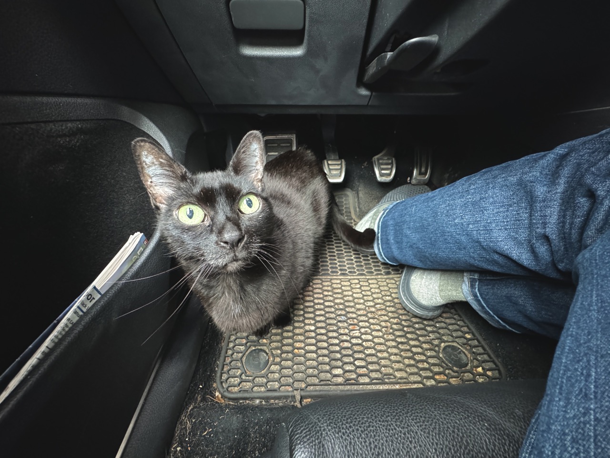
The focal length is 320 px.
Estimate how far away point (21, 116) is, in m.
0.294
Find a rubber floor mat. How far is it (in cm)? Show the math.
Location: (353, 335)
Endpoints: (224, 347), (470, 325)
Apparent size = sqrt((470 - 224)**2 + (347 - 325)**2) = 247 px
Real size ~ 33.4 cm
Distance from the camera = focal length * real size / apparent size = 320 * 33.4 / 247 = 43.3 cm
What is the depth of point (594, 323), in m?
0.184
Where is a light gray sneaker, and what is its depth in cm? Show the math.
Location: (387, 202)
Endpoints: (355, 227), (426, 186)
Apparent size = sqrt((426 - 355)**2 + (227 - 186)**2) = 82 px
Real size ~ 15.9 cm
Distance from the camera = focal length * real size / apparent size = 320 * 15.9 / 82 = 62.0 cm
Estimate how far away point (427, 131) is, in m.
0.660
